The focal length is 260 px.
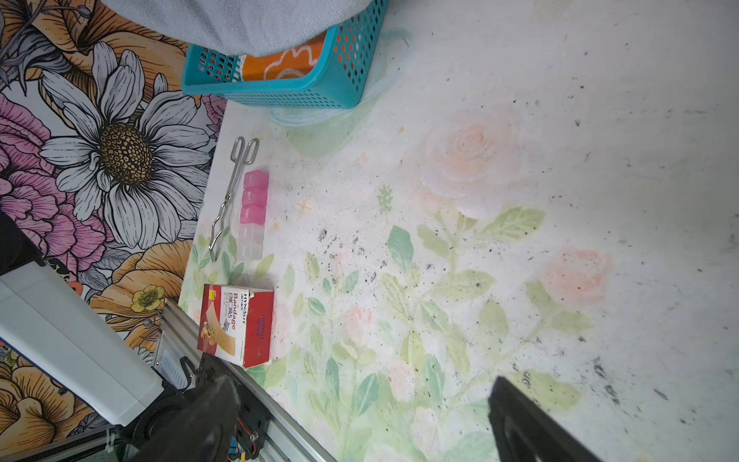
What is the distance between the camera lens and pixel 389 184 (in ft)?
1.054

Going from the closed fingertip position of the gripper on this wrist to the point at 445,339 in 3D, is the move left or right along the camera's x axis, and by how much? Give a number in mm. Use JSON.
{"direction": "right", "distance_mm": 86}

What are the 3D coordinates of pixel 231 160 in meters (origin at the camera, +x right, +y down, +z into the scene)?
(-0.263, -0.157, 0.518)

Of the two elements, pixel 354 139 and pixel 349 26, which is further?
pixel 354 139

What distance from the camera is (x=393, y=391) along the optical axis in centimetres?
29.0

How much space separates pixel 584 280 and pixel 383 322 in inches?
7.60

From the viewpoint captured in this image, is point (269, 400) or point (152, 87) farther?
point (152, 87)

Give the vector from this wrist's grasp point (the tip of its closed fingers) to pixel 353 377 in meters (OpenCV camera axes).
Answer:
(-0.010, 0.104, 0.225)

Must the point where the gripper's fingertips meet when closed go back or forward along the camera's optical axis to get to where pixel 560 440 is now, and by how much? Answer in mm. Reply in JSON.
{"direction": "back", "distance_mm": 31}

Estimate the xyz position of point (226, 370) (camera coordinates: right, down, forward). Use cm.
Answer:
(-23.8, 20.6, 45.0)

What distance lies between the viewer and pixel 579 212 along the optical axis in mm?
219

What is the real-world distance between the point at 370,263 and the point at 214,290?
0.279 m

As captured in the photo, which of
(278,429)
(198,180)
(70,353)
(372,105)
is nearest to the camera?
(70,353)

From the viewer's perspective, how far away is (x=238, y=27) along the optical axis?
0.309 meters

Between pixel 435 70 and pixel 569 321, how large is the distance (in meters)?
0.280

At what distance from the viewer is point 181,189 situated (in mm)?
579

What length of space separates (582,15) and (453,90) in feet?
0.378

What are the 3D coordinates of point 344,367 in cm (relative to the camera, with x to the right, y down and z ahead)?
(-2.3, 14.6, 32.8)

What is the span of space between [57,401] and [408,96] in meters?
0.816

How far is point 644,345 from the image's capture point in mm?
191

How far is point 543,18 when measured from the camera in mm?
251

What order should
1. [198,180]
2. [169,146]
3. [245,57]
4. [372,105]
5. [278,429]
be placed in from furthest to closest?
[198,180]
[169,146]
[245,57]
[278,429]
[372,105]

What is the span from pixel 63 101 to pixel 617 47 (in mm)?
730

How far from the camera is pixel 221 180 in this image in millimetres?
536

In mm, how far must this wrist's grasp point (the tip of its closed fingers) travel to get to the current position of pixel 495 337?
197

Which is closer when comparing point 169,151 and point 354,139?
point 354,139

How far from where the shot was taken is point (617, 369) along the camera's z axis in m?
0.196
